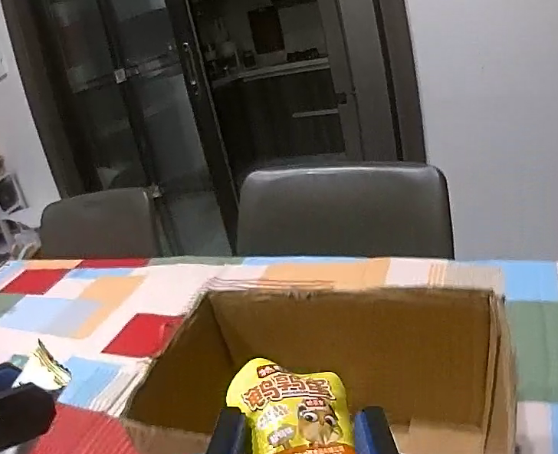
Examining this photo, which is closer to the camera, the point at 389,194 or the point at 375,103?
the point at 389,194

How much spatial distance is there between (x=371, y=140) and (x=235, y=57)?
262.2 cm

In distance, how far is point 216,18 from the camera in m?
3.813

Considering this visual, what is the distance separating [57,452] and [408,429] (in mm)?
383

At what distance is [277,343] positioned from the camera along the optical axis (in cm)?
38.6

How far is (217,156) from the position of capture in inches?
68.38

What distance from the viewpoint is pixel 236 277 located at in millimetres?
724

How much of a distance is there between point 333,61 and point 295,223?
3.274ft

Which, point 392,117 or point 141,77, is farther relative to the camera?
point 141,77

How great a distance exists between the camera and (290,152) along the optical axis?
3739mm

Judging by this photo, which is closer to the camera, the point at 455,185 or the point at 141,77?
the point at 455,185

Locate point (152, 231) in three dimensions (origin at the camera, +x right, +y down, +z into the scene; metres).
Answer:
(-0.248, 0.005, 0.907)

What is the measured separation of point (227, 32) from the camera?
387.4 cm

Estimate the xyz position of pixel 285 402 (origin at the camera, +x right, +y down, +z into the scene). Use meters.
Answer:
(0.002, 0.046, 0.120)

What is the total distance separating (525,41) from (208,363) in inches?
47.14

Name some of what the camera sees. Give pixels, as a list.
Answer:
- open cardboard box (501, 417)

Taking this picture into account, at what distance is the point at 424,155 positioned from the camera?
136.5 centimetres

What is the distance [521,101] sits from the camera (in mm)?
1175
